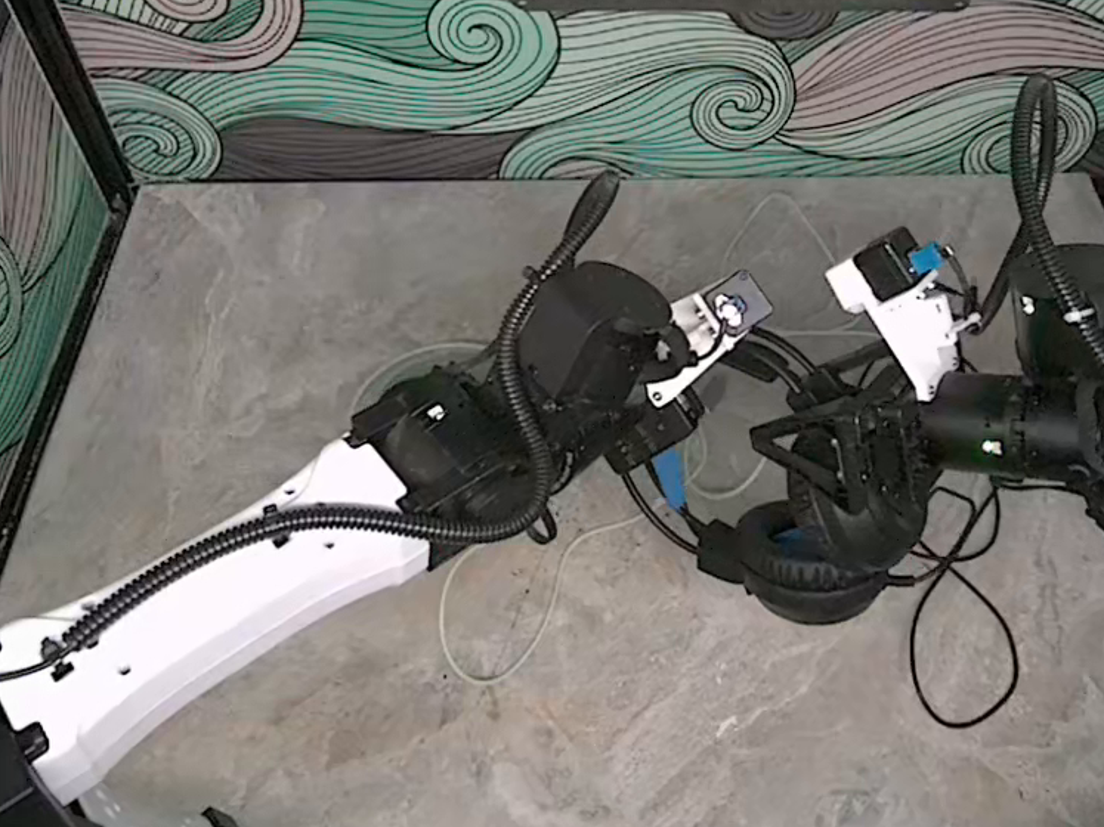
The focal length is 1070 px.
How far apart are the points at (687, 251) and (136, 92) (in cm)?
63.9
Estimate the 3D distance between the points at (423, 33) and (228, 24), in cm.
20.4
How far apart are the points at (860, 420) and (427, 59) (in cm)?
73.3
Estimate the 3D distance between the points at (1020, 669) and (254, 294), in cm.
82.0
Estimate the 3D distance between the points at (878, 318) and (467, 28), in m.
0.670
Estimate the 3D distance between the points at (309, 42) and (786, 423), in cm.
74.2
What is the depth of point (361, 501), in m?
0.490
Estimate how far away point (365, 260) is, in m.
1.187
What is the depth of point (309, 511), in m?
0.482
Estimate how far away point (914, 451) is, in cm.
60.4
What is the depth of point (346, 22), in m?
1.124
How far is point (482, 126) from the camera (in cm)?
122.7
